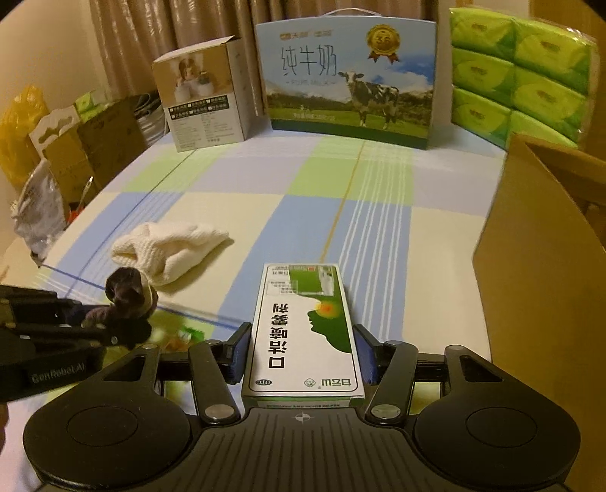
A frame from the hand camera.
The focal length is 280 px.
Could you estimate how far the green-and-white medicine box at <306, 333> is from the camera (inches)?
4.9
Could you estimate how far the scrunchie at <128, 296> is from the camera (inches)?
6.6
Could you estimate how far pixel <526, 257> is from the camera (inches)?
5.2
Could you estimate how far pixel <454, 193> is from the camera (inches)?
12.0
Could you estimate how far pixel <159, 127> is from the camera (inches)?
47.8
